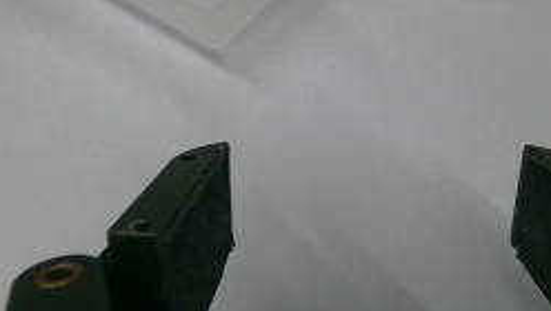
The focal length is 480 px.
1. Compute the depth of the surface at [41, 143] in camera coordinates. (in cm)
Estimated at 15.8 cm.
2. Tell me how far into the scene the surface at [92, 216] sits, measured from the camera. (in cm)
Around 14.3 cm.
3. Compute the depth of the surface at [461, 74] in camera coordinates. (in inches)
That's 6.5 in.
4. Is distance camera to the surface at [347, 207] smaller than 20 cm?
Yes.
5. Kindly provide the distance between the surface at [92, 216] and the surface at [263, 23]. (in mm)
My estimate is 92 mm.
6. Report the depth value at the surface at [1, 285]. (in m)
Roughly 0.133 m.
